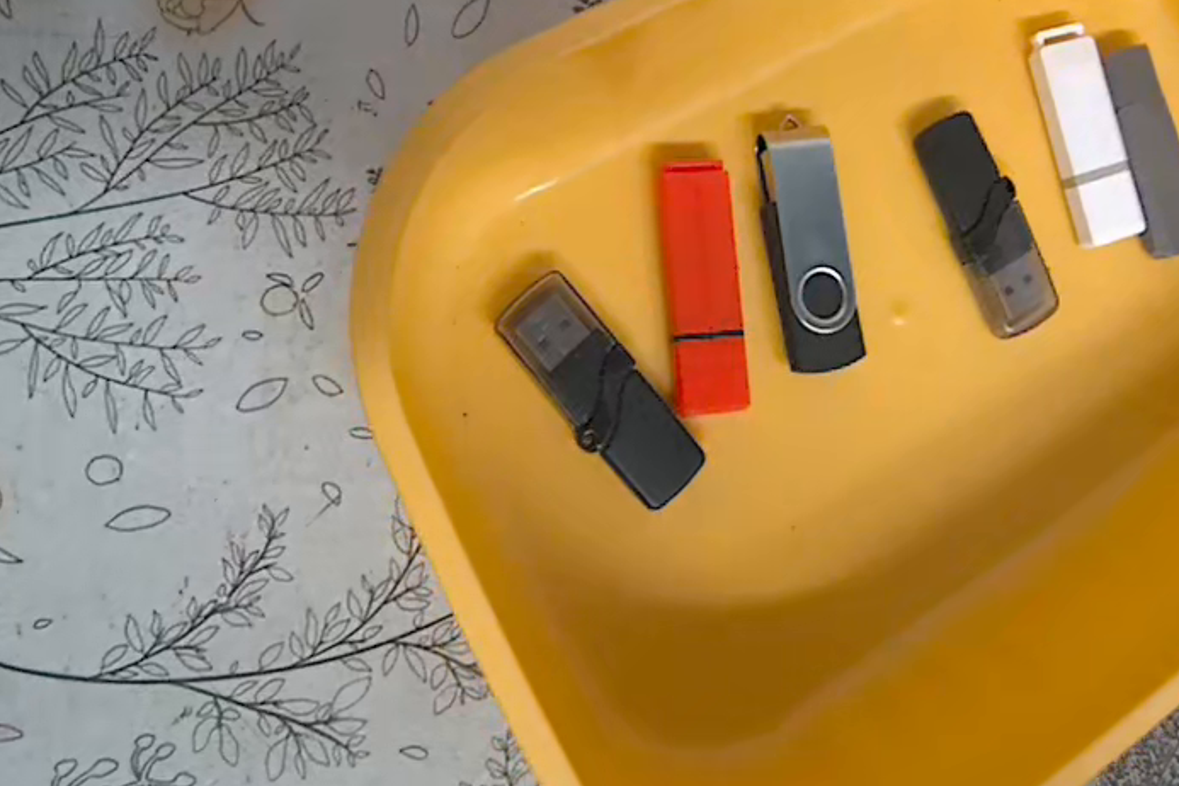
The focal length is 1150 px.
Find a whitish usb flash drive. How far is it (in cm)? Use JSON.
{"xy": [1074, 94], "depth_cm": 30.7}
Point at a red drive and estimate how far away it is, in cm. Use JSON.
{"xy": [700, 242], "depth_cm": 27.1}
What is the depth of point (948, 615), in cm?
28.7
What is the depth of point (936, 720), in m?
0.265
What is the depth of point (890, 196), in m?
0.295
